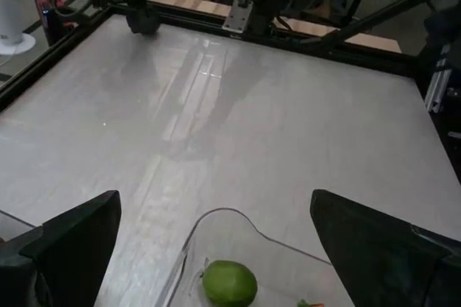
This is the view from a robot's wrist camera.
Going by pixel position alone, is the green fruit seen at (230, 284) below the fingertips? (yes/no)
Yes

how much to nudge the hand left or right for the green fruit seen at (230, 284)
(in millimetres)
26 mm right

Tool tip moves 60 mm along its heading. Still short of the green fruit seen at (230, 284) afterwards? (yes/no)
Yes

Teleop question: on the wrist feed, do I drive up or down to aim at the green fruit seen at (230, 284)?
Down

